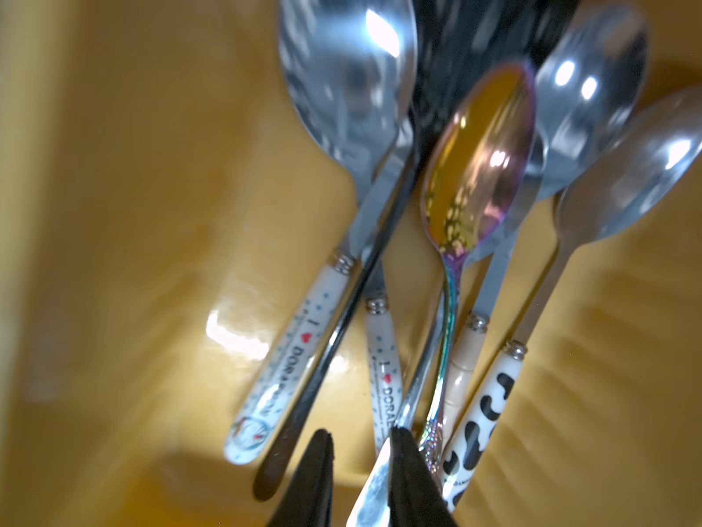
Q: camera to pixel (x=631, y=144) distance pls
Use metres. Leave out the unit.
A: 0.090
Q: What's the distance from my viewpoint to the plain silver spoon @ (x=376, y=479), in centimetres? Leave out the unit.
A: 12.2
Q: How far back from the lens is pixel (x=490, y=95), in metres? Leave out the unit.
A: 0.078
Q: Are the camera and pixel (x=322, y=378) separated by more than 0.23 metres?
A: no
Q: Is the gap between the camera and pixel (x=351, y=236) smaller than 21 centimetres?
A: yes
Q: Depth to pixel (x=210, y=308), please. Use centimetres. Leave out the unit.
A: 10.7
